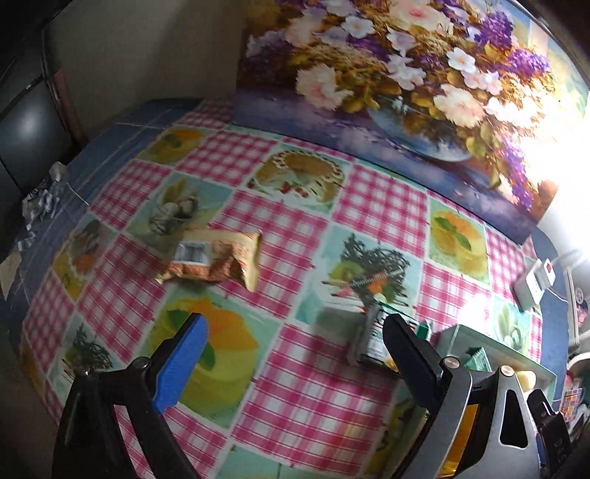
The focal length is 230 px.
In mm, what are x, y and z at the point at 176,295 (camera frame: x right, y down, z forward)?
(-118, 43, 202)

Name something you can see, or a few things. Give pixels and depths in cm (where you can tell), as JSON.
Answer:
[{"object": "green-rimmed tray", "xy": [494, 343]}, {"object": "flower painting", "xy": [387, 74], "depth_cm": 21.2}, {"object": "gold-brown snack packet", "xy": [213, 258], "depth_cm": 18.8}, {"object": "black-and-white packet", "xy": [374, 339], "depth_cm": 16.7}]

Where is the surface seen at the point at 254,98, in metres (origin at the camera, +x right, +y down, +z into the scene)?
(-0.065, -0.256, 0.308)

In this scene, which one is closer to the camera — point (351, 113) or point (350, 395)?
point (350, 395)

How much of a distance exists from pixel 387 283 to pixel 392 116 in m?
0.228

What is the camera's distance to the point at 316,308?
0.205 metres

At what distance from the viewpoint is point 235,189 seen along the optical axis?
0.892ft

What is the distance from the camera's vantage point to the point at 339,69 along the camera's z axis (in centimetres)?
23.4

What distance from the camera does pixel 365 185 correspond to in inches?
11.34

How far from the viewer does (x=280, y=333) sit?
0.192m

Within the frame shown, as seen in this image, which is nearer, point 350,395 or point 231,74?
point 350,395

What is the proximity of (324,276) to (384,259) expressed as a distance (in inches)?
2.82

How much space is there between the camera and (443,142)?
24.1 centimetres

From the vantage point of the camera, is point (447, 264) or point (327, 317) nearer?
point (327, 317)

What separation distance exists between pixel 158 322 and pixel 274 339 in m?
0.118

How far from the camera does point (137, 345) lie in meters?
0.173

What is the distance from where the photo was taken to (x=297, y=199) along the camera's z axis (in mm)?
266

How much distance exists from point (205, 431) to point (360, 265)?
224 millimetres
